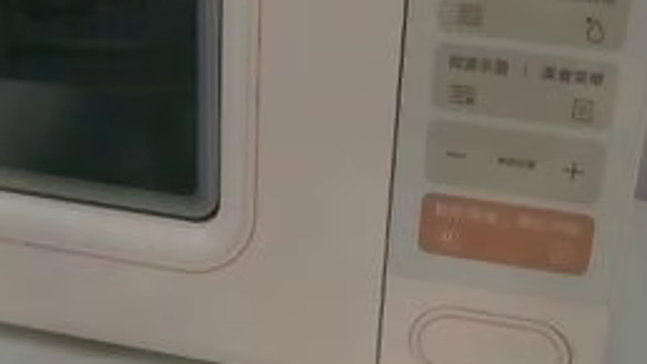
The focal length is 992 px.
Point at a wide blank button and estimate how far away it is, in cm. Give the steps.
Pixel: (492, 347)
Edges: (410, 337), (571, 361)
Span in the image = sqrt((571 - 410)^2 + (361 - 337)^2) = 163 px
True span: about 5.9 cm
Depth = focal length * true span / span in the image = 992 * 5.9 / 163 = 35.9 cm
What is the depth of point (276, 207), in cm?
35.5
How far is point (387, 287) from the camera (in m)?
0.357
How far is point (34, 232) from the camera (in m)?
0.380
